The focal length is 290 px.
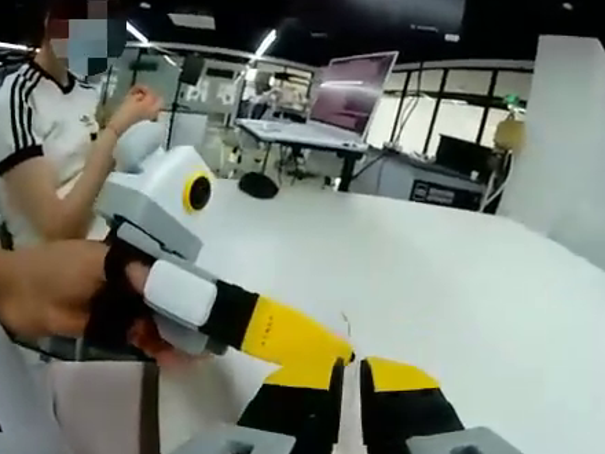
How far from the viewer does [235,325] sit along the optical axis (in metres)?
0.117

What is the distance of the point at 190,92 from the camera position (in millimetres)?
4937

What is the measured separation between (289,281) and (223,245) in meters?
0.099

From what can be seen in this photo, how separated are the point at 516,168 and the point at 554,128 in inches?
23.47

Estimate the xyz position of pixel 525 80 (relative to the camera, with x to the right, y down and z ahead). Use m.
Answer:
(2.792, -1.922, 2.539)

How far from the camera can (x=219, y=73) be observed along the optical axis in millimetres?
5104

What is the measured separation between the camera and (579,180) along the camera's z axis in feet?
5.423

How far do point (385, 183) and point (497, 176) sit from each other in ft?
3.748

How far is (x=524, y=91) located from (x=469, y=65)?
3.519ft

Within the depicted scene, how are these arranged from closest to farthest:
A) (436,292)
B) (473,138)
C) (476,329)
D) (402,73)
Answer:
1. (476,329)
2. (436,292)
3. (473,138)
4. (402,73)

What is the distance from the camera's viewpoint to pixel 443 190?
2323 mm

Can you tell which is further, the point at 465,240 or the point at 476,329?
the point at 465,240

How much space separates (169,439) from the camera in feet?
0.387

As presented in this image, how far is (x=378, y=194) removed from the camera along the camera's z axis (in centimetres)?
249.7

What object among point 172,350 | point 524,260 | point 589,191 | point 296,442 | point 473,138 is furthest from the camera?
point 473,138

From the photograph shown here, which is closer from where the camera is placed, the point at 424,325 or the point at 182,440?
the point at 182,440

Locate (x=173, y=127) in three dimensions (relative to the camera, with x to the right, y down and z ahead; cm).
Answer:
(-166.5, -123.8, 327.5)

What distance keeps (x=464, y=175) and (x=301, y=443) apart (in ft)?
9.461

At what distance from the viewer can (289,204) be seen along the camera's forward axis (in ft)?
1.803

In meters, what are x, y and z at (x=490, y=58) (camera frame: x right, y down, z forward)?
(2.567, -2.431, 2.954)

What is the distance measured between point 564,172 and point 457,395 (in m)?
2.810

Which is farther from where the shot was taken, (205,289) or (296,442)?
(205,289)

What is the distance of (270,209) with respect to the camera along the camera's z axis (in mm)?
496
